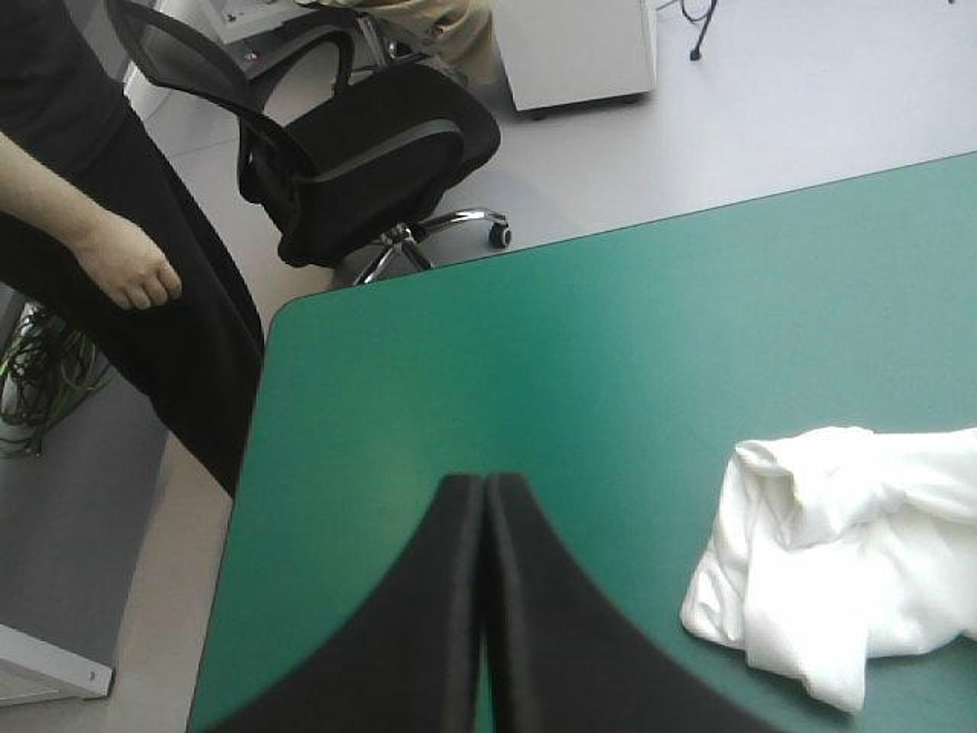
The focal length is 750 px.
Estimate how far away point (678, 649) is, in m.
0.474
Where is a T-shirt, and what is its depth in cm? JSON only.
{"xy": [841, 565], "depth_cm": 46.5}
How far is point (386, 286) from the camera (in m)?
0.753
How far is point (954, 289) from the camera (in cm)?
57.1
